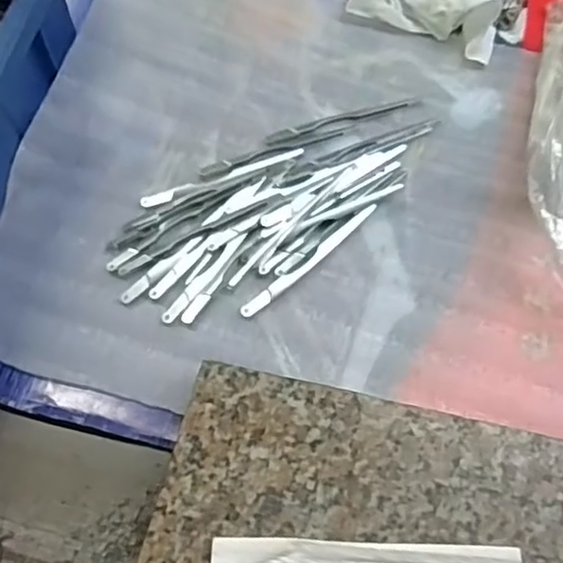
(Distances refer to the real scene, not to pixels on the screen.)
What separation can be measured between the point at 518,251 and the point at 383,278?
8.1 cm

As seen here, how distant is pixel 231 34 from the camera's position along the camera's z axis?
1.427 feet

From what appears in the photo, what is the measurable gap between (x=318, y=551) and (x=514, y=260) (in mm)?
197

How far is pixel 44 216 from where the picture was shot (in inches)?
15.26

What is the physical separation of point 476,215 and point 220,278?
15.6cm

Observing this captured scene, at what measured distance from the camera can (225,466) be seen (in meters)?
0.290

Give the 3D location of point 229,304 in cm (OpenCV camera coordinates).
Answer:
(-2.9, 1.3, 35.8)

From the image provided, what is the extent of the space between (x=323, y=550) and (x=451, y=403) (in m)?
0.105

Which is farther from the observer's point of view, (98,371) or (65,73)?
(65,73)

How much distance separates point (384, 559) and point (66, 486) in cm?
16.2

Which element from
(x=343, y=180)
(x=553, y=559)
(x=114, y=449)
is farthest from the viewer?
(x=343, y=180)

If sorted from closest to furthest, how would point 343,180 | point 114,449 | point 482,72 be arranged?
point 114,449, point 343,180, point 482,72

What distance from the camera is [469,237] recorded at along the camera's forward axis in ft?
1.219

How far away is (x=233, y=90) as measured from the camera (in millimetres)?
424

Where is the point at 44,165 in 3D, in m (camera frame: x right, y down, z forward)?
(-0.146, -0.072, 0.398)

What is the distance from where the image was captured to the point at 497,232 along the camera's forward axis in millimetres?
376

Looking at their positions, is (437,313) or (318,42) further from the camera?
(318,42)

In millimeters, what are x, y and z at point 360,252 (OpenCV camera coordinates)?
(46, -17, 371)

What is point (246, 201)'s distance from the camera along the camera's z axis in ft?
1.253

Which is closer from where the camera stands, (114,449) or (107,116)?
(114,449)

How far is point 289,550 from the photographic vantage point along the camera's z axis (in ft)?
0.884

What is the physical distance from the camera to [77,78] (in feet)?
1.358

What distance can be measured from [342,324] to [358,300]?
0.67 inches
